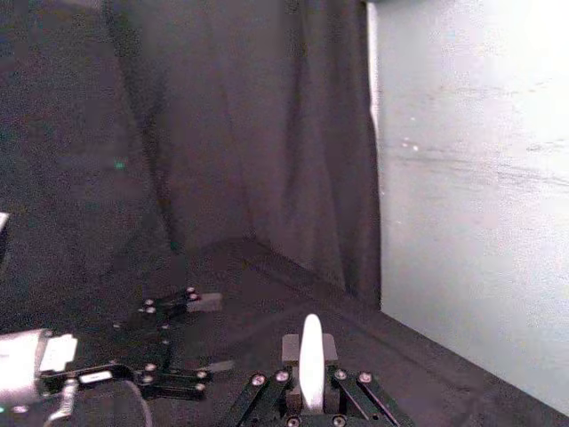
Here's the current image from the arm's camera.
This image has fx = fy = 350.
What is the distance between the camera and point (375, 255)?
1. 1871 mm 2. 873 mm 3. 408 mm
2. 873 mm

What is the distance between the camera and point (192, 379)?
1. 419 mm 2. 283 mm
2. 283 mm

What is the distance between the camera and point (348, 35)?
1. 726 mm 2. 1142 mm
1. 726 mm

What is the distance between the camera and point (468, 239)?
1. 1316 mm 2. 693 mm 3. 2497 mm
2. 693 mm

